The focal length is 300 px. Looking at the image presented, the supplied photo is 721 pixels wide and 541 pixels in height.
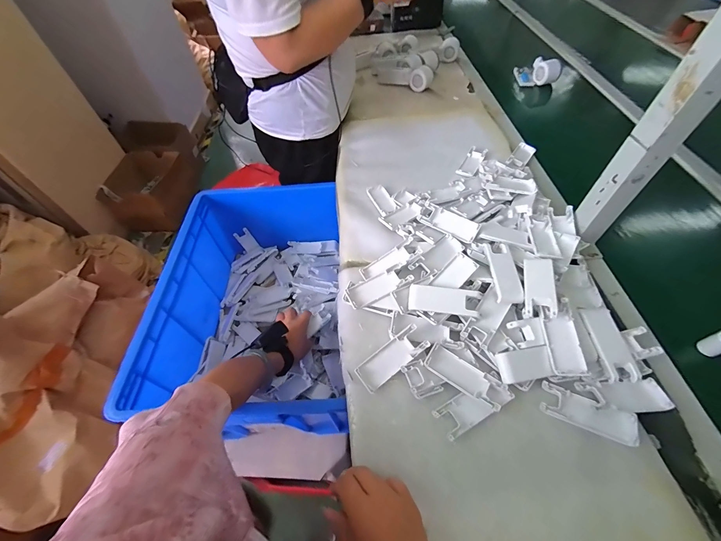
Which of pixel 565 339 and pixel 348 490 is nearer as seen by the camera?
pixel 348 490

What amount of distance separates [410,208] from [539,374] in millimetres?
347

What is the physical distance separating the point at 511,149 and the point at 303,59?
48.7 cm

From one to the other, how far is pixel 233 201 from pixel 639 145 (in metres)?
0.782

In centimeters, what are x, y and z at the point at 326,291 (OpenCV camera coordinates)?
(-8.3, 5.2, 73.7)

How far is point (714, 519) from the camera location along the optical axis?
326 mm

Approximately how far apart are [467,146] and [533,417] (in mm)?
587

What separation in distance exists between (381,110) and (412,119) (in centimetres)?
9.3

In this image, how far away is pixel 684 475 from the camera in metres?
0.346

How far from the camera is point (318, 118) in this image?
718 mm

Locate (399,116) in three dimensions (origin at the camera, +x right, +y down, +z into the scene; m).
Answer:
(0.105, -0.416, 0.817)

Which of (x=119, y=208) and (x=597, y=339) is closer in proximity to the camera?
(x=597, y=339)

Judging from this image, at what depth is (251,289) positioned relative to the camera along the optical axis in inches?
32.12

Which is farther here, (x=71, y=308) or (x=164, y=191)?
(x=164, y=191)

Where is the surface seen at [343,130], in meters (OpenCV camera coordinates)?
(-0.043, -0.355, 0.768)

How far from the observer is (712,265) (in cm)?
64.5

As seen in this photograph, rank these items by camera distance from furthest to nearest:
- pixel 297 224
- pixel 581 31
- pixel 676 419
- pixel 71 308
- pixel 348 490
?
pixel 581 31 → pixel 71 308 → pixel 297 224 → pixel 676 419 → pixel 348 490

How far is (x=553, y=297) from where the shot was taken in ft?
1.357

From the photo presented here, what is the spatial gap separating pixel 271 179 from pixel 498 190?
2.570 ft

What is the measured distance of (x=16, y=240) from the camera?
1.015 metres

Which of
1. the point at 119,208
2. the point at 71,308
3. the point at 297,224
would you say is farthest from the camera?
the point at 119,208

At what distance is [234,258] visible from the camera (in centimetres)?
87.6

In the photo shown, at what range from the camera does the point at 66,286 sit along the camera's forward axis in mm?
922
